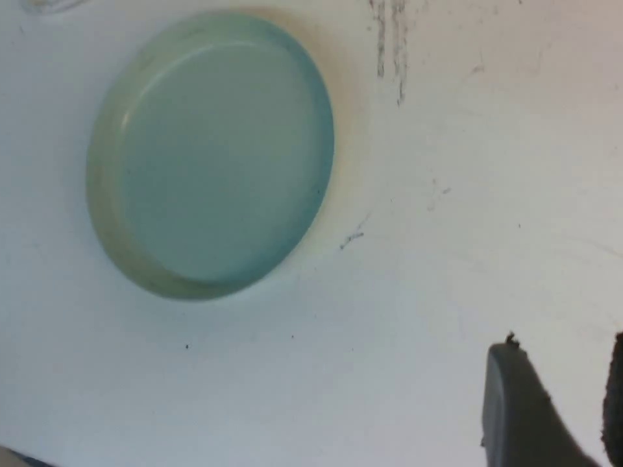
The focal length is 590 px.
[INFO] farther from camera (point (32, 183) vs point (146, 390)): point (32, 183)
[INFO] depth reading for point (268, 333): 373 mm
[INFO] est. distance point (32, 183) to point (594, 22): 413 mm
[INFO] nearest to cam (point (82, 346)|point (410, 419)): point (410, 419)
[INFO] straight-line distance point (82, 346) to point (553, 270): 324 mm
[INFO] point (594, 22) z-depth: 322 mm
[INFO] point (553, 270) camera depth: 311 mm
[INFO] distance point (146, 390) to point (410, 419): 184 mm
